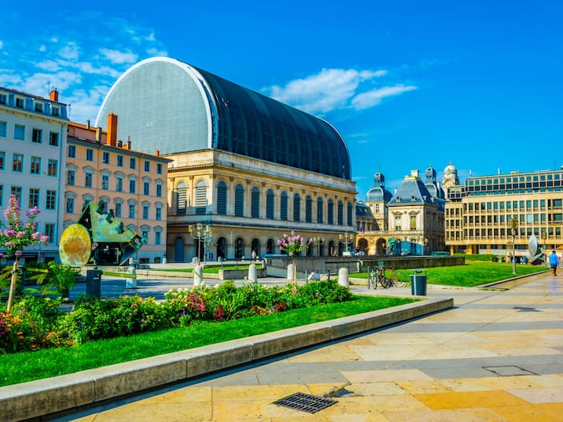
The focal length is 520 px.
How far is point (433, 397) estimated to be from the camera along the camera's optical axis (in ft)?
25.3

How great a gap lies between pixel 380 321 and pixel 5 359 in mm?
9342

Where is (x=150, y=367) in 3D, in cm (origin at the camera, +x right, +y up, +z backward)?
(-204, -245, -811)

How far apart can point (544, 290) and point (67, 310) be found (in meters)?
24.8

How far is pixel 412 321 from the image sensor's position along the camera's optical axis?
16.0 metres

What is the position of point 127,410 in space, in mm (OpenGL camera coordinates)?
(-2136, -2776, -7223)

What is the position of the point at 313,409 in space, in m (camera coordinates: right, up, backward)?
(0.45, -2.74, -7.12)

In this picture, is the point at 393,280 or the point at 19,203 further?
the point at 19,203

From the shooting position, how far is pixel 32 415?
22.2ft

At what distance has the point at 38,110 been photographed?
2054 inches

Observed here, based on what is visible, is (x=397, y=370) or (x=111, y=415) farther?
(x=397, y=370)

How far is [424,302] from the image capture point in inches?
702

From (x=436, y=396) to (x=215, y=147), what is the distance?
73148mm

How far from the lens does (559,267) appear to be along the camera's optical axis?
72186mm

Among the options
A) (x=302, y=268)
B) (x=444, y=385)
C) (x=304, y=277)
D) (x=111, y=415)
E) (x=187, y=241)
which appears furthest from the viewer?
(x=187, y=241)

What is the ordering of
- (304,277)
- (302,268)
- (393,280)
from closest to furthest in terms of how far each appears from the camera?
(393,280), (304,277), (302,268)

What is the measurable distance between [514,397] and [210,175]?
236 ft

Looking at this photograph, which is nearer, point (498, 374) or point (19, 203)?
point (498, 374)

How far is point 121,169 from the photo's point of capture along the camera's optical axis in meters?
64.2

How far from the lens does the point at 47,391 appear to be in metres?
6.88

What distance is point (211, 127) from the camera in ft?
258

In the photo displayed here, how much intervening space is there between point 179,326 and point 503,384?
724cm

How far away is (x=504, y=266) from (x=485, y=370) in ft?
193
